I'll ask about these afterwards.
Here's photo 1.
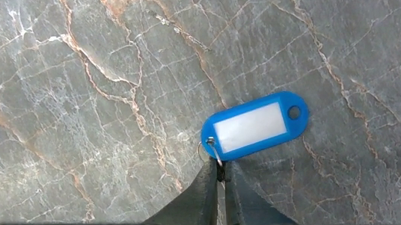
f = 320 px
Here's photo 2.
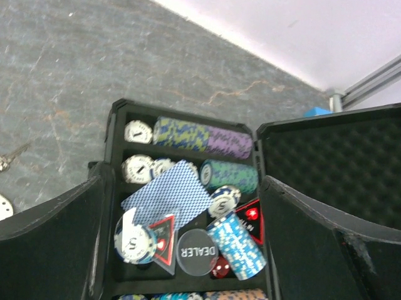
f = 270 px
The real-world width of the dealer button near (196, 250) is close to 0.046 meters.
